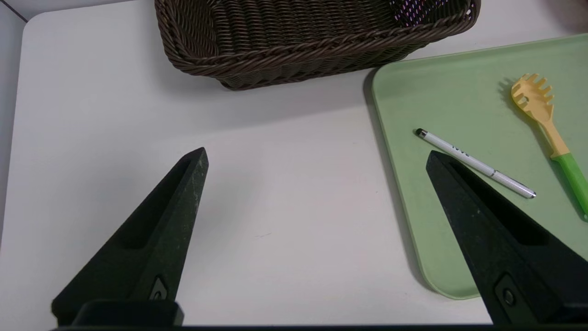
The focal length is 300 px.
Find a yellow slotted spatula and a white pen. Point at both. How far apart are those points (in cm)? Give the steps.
Yellow slotted spatula: pixel (531, 99), depth ≈ 34.1 cm
White pen: pixel (427, 136), depth ≈ 33.4 cm
Gap across the image ≈ 13.3 cm
Depth gap = 34.1 − 33.4 = 0.7 cm
Total distance = √(gap across the image² + depth gap²) = √(13.3² + 0.7²) = 13.3 cm
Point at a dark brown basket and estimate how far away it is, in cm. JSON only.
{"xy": [251, 42], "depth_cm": 36.8}
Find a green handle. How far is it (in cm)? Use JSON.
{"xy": [566, 161], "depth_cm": 31.7}
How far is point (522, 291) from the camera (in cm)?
7.2
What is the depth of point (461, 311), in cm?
28.8
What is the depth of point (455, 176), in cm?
10.3
